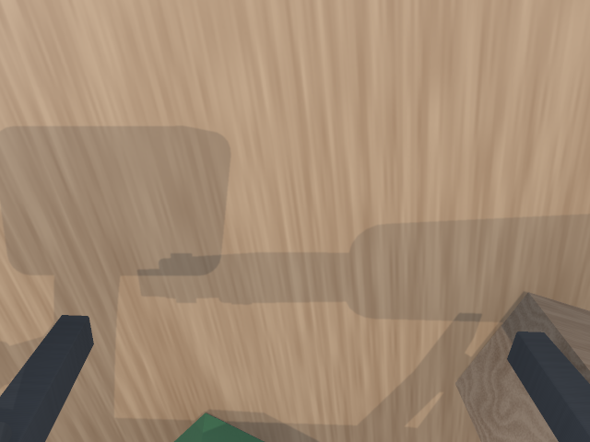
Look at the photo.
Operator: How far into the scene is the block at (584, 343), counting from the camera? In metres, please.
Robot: It's roughly 0.120 metres from the lens.
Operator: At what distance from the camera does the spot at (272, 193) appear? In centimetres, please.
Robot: 11.6 centimetres.
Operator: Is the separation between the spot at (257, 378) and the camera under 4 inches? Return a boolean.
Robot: false
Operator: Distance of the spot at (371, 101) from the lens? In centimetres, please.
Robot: 10.6 centimetres.
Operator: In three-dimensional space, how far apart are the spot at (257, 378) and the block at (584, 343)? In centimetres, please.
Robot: Close to 9.0 centimetres.
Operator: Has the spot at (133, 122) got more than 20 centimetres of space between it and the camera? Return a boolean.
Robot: false
